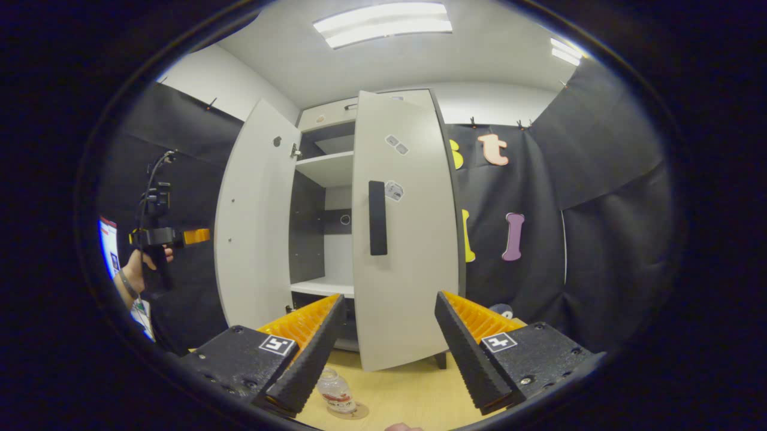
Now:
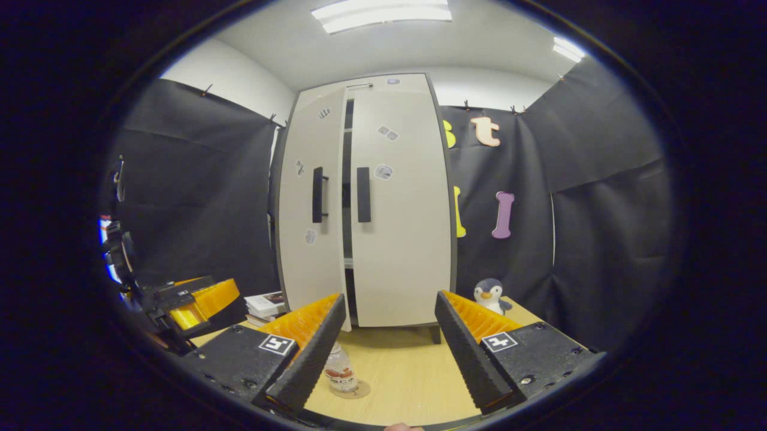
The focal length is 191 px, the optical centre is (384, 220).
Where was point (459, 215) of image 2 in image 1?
[468, 238]
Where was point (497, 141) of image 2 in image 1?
[505, 159]
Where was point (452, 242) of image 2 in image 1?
[460, 266]
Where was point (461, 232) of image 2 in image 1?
[470, 257]
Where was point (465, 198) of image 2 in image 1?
[474, 221]
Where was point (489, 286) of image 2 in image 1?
[500, 312]
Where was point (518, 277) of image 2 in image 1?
[528, 298]
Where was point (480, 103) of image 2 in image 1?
[486, 120]
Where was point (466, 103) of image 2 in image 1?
[472, 120]
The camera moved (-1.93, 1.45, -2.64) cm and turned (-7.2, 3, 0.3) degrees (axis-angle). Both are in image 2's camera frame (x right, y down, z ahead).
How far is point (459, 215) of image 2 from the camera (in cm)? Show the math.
Same point in image 1: (468, 238)
Lens distortion: small
Corrected for the turn = (468, 238) rotated by (7.2, -3, -0.3) degrees = (456, 213)
Shift in x = 456 - 459 = -3 px, too small to triangulate
Estimated depth: about 102.8 cm
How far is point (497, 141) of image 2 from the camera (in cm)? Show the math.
Same point in image 1: (505, 159)
Lens distortion: too large to triangulate
Estimated depth: about 97.8 cm
